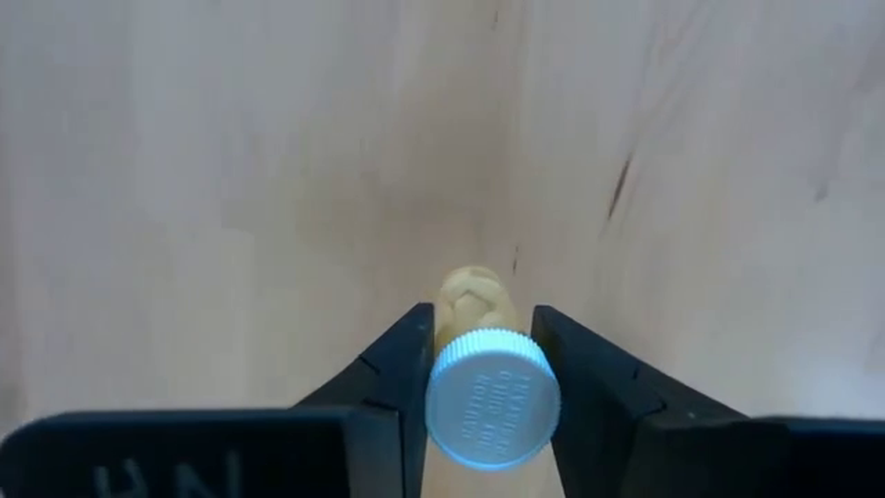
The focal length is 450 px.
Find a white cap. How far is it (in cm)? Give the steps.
Position in the image: (492, 389)
Opposite edges: (492, 329), (492, 471)
Span in pixels = 471 - 329 = 142 px
Actual span ≈ 2.6 cm
Distance from the camera = focal length · actual span / span in pixels = 450 · 2.6 / 142 = 8.2 cm
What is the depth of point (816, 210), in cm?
19.1
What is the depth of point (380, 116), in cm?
16.9
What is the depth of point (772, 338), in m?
0.202
